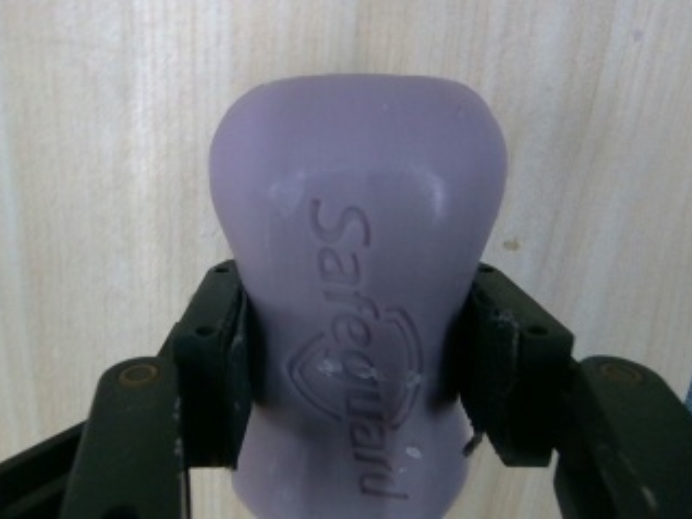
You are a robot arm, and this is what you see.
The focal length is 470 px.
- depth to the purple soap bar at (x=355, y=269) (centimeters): 7
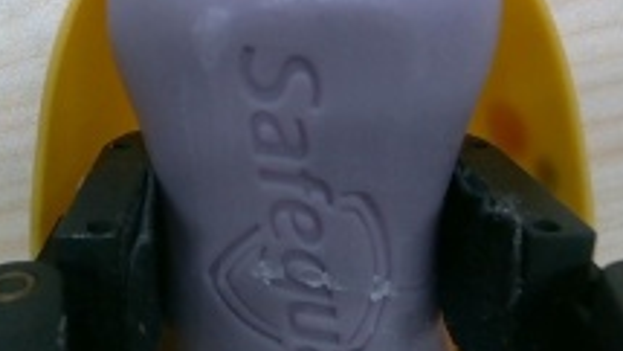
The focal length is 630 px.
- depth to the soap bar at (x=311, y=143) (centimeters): 7
